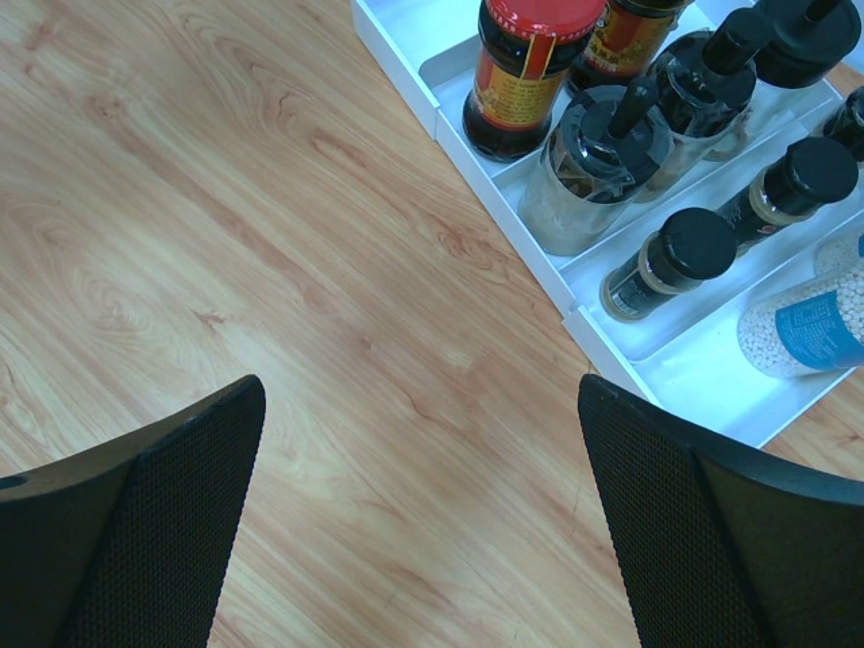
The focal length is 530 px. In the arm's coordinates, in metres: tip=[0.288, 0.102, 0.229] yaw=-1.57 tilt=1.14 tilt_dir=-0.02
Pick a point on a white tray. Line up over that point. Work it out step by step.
White tray: at (679, 358)
Where the gripper would land: (408, 437)
Gap right in the image ≈ 0.193 m
Gap up in the image ≈ 0.054 m
Image right, in the arm's axes = (cos(yaw), sin(yaw)) = (cos(-1.57), sin(-1.57)) = (0.001, -1.000)
Image up, in the arm's axes = (-sin(yaw), cos(yaw)) = (1.000, 0.001)
Move = gap right × image right + gap up × image up = 0.193 × (0.001, -1.000) + 0.054 × (1.000, 0.001) = (0.054, -0.193) m
Goal = tip + move = (0.288, 0.102) + (0.054, -0.193) = (0.342, -0.091) m
Distance to move = √(0.054² + (-0.193)²) = 0.200 m
Lined up to begin with (within 0.02 m)? 0.200 ≥ 0.02, so no
